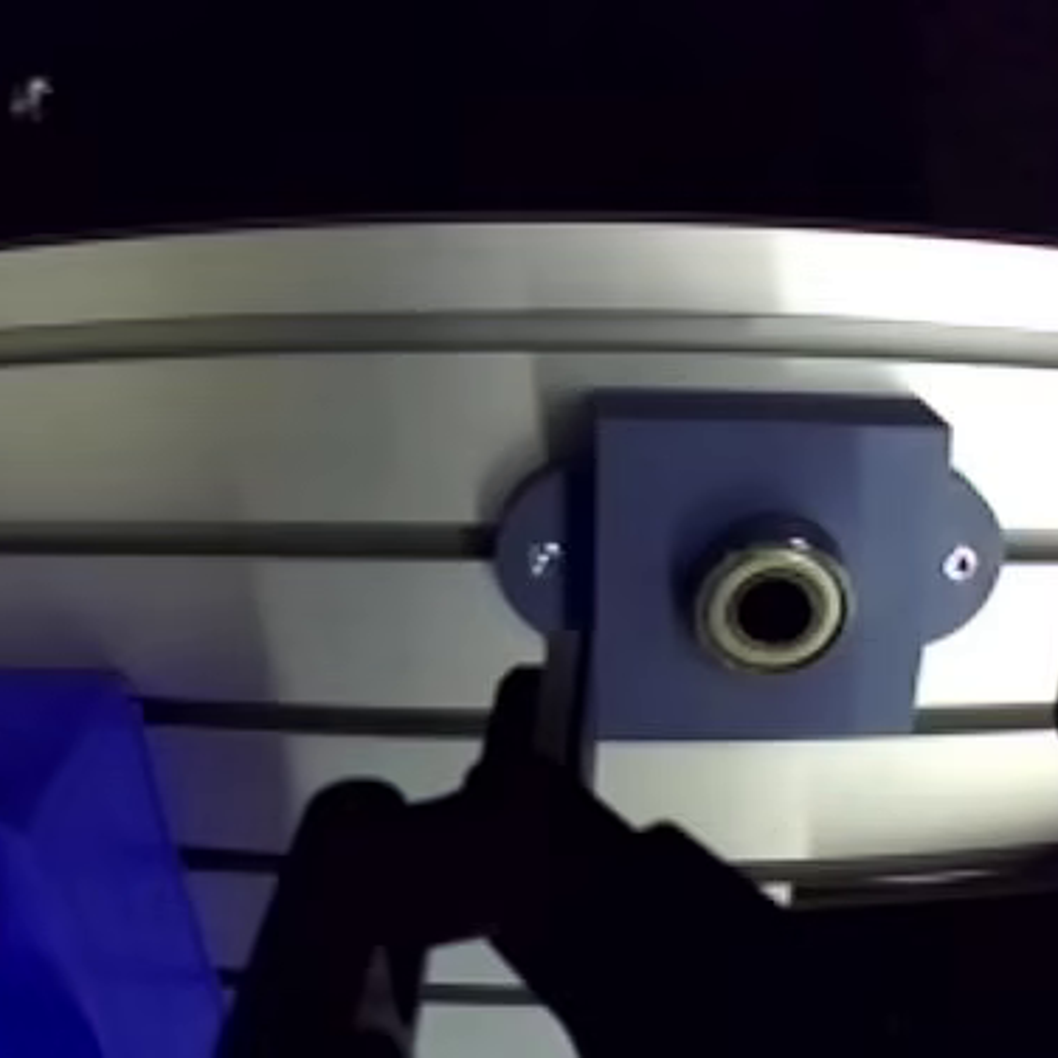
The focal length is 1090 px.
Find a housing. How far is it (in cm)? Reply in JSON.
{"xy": [654, 479], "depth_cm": 22.2}
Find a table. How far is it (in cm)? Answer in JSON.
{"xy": [161, 423], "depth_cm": 23.6}
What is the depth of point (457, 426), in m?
0.241
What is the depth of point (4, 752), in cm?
21.9
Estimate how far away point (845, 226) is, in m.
0.227
